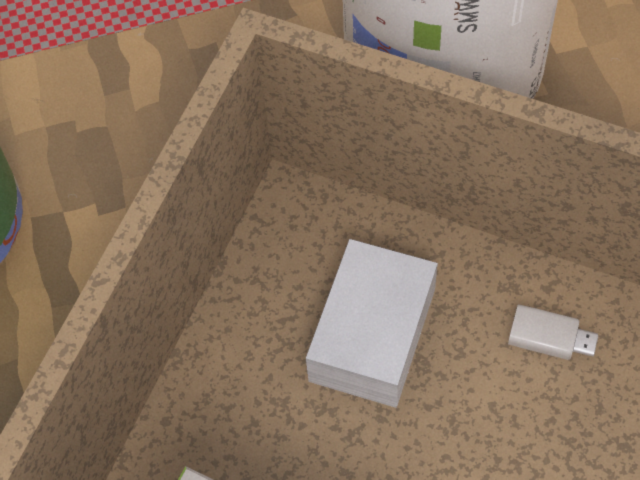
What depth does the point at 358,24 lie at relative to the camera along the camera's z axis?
0.43 metres

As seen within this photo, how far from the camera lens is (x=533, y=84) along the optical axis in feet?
1.48

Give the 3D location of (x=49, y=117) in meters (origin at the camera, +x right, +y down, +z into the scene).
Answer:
(-0.101, -0.046, 0.473)

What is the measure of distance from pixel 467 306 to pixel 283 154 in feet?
0.28

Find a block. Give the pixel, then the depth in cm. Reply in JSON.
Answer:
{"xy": [372, 323], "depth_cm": 40.2}

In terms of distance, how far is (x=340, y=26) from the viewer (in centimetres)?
48.8

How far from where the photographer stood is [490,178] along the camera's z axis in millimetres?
408

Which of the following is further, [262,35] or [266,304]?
[266,304]

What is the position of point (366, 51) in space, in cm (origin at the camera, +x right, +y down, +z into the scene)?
(1.4, -5.8, 38.8)

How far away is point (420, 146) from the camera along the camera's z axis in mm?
409

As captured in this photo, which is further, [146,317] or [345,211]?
[345,211]

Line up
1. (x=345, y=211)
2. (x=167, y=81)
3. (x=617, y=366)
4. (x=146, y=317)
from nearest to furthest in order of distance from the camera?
1. (x=146, y=317)
2. (x=617, y=366)
3. (x=345, y=211)
4. (x=167, y=81)

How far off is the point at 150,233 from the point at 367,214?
0.10 meters

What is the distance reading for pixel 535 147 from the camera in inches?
15.08

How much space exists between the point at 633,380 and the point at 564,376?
0.072 ft

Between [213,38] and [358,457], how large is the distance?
0.18 m

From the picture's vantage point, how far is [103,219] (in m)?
0.45

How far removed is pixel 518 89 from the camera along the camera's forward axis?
0.44 metres
